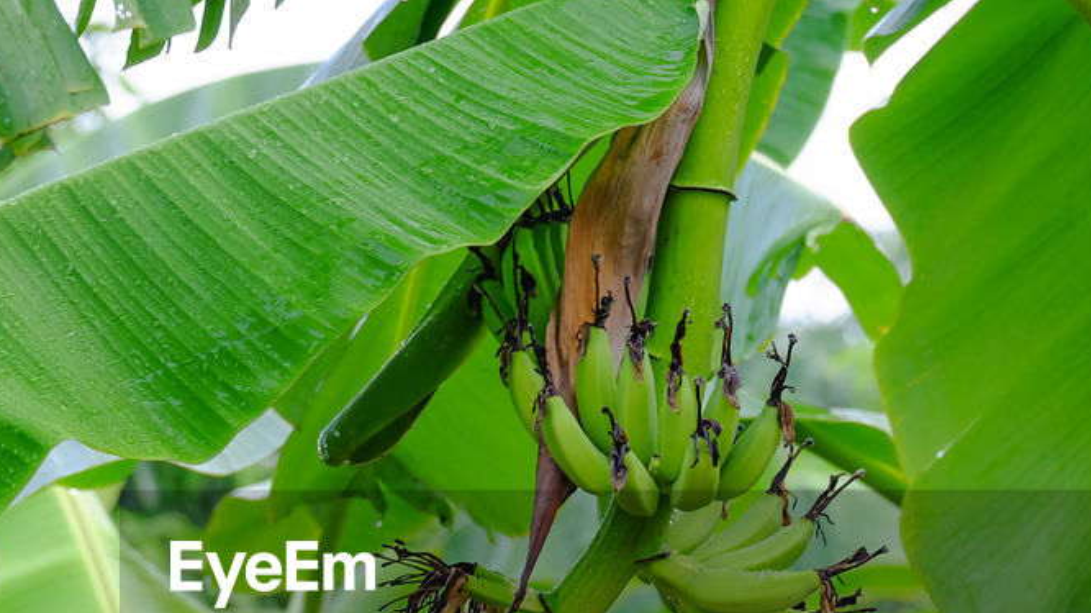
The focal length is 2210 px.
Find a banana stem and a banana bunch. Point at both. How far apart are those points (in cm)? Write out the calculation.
Banana stem: pixel (718, 143), depth ≈ 141.5 cm
Banana bunch: pixel (649, 415), depth ≈ 132.3 cm
Difference in the image plane ≈ 18.8 cm
Depth difference = 141.5 − 132.3 = 9.2 cm
Distance = √(difference in the image plane² + depth difference²) = √(18.8² + 9.2²) = 20.9 cm
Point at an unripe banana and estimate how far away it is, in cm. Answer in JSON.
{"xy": [733, 585], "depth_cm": 140.0}
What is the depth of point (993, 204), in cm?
224.9
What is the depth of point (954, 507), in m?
2.29
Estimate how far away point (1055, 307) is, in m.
2.26
